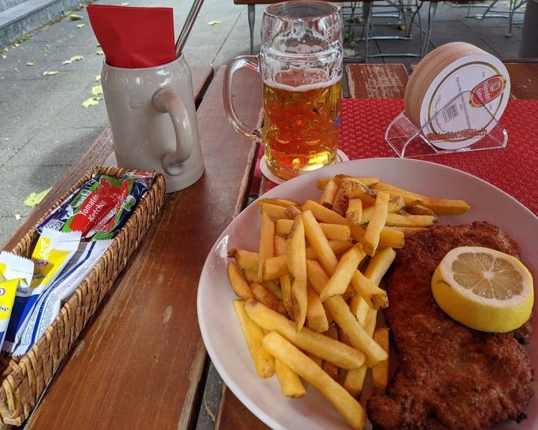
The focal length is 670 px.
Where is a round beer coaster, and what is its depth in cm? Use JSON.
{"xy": [279, 181], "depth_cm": 70.2}
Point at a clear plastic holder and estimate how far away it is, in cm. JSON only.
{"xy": [428, 139], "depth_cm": 74.0}
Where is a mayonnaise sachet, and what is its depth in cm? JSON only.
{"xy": [60, 293], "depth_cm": 52.5}
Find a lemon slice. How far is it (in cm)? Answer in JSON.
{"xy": [483, 289], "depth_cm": 50.3}
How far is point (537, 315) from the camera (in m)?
0.515
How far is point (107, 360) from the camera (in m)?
0.520
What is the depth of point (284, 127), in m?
0.683
